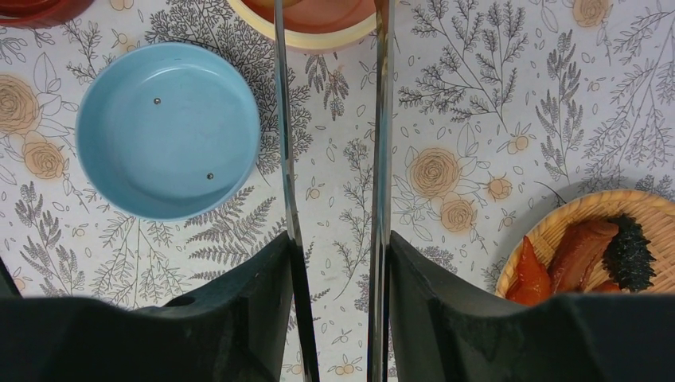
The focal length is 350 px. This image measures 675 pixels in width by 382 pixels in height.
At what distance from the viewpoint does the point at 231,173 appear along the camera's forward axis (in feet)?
0.75

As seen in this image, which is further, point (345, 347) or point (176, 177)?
point (345, 347)

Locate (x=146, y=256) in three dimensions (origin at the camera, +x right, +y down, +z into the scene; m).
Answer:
(-0.151, 0.048, 0.266)

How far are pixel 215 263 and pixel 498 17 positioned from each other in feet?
0.91

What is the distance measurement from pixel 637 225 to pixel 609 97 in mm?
100

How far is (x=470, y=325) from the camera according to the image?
48 millimetres

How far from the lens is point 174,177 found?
0.23 metres

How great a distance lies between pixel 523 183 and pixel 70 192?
0.34 meters

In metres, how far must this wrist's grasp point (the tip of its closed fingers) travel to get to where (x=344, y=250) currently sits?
0.13

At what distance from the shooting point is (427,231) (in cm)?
27.7

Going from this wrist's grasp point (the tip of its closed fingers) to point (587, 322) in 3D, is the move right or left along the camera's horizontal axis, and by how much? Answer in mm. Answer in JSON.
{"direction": "right", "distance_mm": 24}

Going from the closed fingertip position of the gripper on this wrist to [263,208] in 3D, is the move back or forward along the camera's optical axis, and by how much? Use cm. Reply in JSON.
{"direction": "forward", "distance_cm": 11.3}

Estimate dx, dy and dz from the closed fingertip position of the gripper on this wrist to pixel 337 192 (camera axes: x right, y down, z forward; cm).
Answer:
(-0.1, -2.0, 11.4)

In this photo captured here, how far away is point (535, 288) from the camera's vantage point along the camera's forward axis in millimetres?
264

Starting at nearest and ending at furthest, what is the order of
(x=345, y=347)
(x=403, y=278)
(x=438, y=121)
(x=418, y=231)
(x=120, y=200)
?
(x=403, y=278) → (x=120, y=200) → (x=438, y=121) → (x=418, y=231) → (x=345, y=347)

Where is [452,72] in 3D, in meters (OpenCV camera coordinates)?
(0.081, -0.088, 0.248)

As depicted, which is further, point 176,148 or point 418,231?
point 418,231

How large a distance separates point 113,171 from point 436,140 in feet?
0.74

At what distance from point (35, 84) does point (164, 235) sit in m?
0.13

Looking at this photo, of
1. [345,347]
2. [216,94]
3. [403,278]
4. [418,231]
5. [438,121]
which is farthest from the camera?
[345,347]

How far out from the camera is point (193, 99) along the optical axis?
23.4 cm

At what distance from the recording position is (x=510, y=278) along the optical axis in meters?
0.27

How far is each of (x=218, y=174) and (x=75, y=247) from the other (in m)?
0.14

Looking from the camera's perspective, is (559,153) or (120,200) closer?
(120,200)

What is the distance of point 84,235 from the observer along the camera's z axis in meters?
0.26

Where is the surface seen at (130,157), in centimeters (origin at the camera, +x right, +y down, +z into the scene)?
(-14.2, -2.6, 23.2)

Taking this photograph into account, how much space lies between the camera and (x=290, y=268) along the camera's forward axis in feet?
0.42
